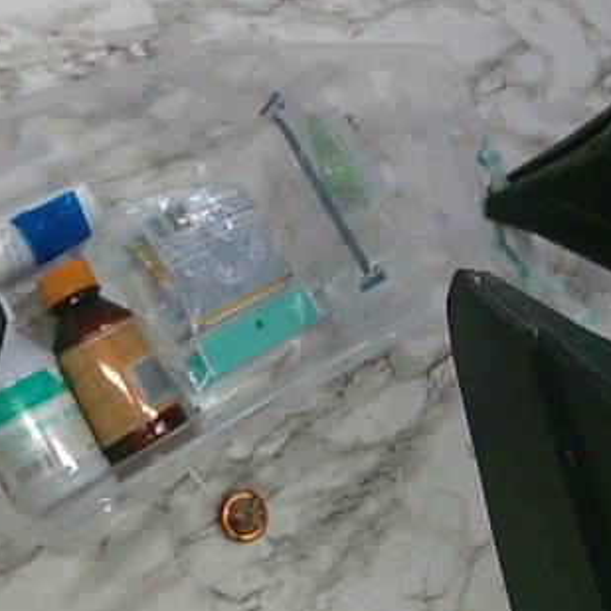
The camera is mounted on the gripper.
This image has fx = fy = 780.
From this photo, how wide is the brown bottle at column 123, row 390? Use inches.
Somewhere near 1.6 inches.
What length does the brown bottle at column 123, row 390 have? Use inches.
About 3.9 inches.
How far away does the brown bottle at column 123, row 390 sit from the point where this was shot? Use inches.
Looks like 14.4 inches.
How far is the medicine kit from where the picture was taken? Use inches.
I'd say 16.5 inches.
